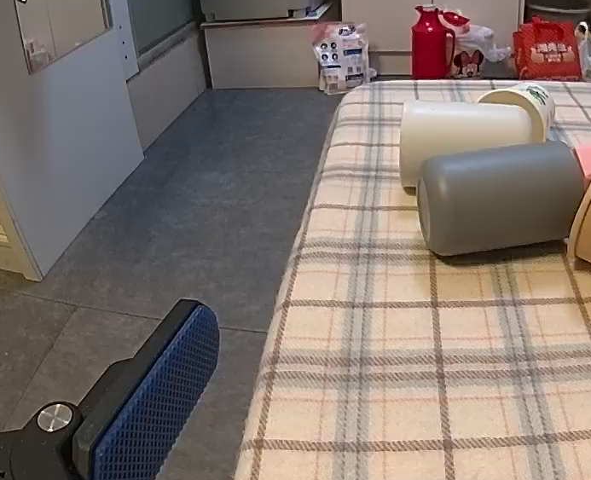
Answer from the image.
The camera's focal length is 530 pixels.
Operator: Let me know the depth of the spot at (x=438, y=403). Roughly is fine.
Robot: 26 centimeters
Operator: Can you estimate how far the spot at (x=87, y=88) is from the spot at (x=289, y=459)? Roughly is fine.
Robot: 134 centimeters
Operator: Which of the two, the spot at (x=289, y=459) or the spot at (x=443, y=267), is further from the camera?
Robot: the spot at (x=443, y=267)
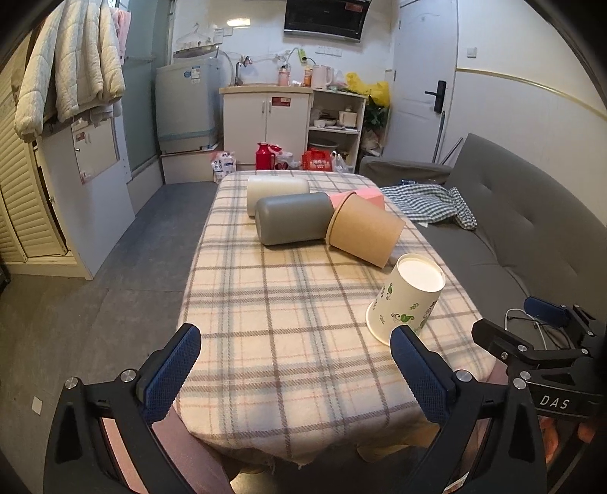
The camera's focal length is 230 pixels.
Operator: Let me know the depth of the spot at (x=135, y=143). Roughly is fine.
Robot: 125 centimeters
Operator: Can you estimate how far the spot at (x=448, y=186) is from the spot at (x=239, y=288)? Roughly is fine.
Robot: 127 centimeters
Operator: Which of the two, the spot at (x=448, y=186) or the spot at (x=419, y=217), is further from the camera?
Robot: the spot at (x=448, y=186)
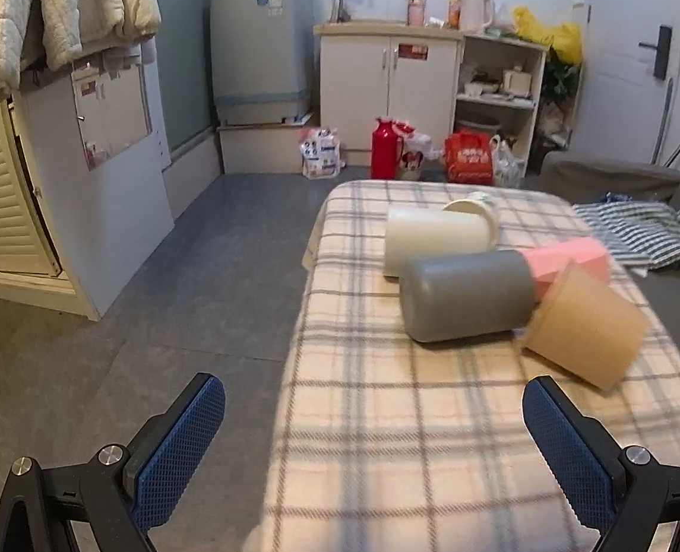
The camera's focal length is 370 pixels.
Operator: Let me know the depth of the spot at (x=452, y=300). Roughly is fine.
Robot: 26 centimeters
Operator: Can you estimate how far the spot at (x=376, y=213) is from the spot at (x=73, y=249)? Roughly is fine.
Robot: 97 centimeters
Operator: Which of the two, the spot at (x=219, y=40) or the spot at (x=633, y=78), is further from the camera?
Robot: the spot at (x=219, y=40)
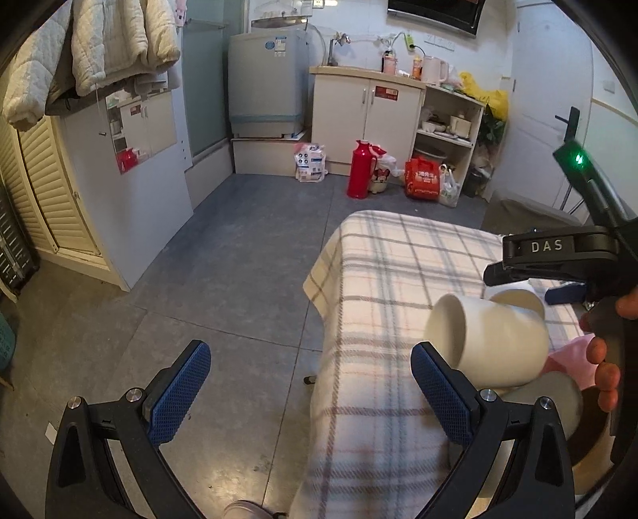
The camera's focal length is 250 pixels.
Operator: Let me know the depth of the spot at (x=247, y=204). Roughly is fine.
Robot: 135 centimeters
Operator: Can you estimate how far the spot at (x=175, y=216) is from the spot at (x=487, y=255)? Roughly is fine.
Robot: 128 centimeters
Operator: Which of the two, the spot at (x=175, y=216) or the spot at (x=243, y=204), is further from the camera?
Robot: the spot at (x=243, y=204)
